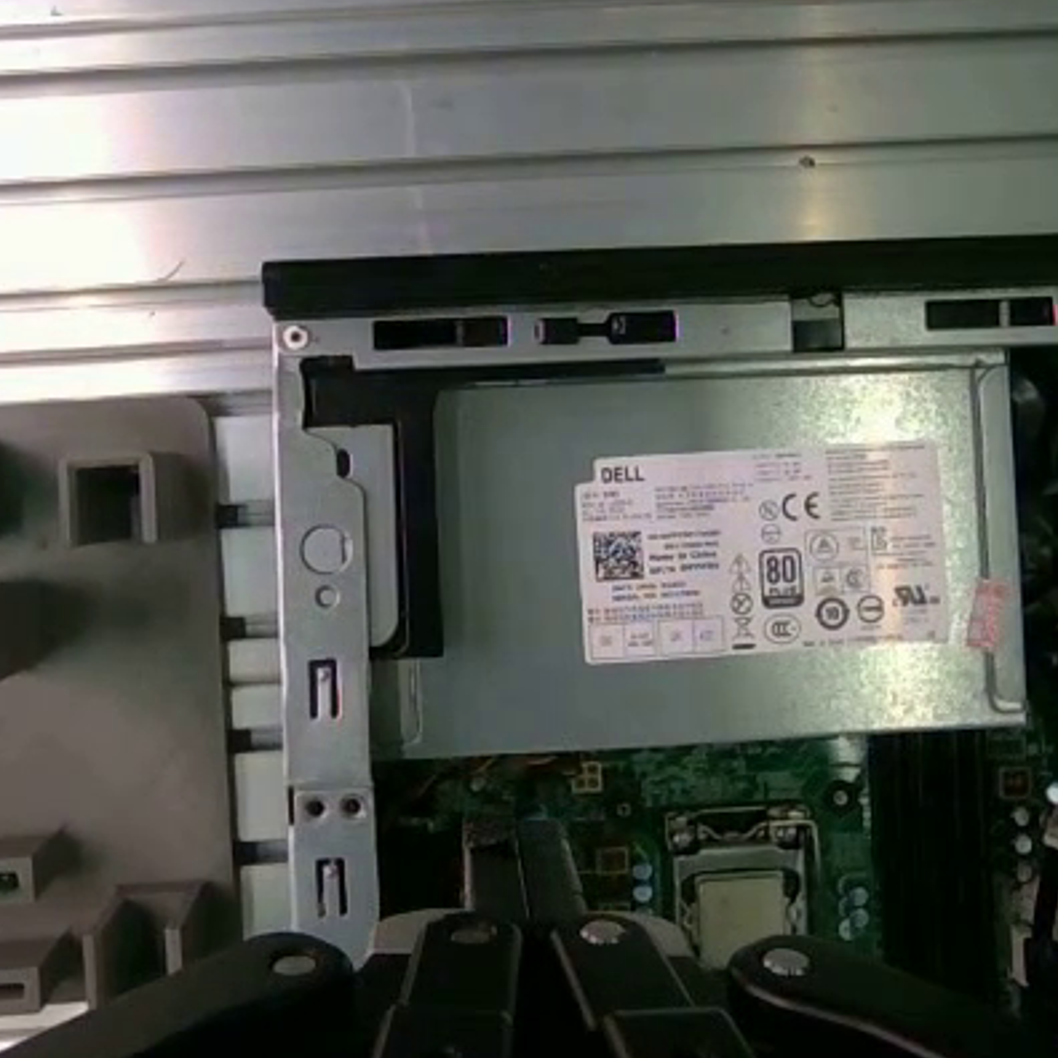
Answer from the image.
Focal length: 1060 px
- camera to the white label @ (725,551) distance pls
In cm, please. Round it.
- 22 cm
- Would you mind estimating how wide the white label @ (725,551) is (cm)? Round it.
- 4 cm
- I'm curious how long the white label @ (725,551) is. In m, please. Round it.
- 0.08 m
